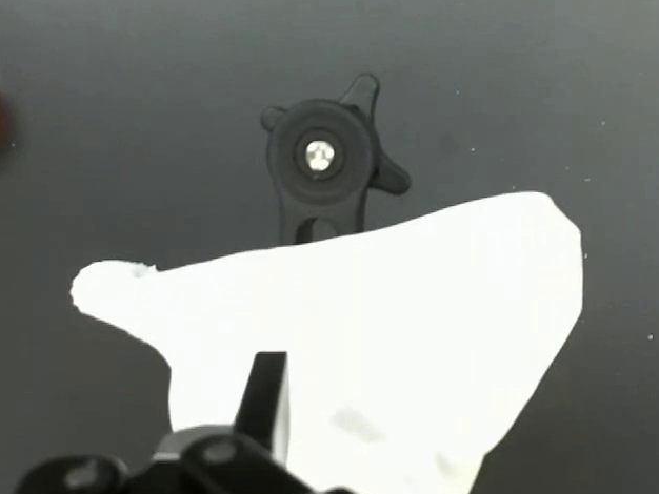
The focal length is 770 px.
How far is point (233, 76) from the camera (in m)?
0.41
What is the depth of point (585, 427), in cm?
42.6
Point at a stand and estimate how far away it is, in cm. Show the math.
Pixel: (296, 166)
Edge pixels: (272, 181), (382, 146)
Apparent span = sqrt((382 - 272)^2 + (181 - 146)^2) = 115 px
Physical span ≈ 6.1 cm
Depth = focal length * physical span / apparent span = 770 * 6.1 / 115 = 40.8 cm
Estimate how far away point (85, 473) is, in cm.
10.6
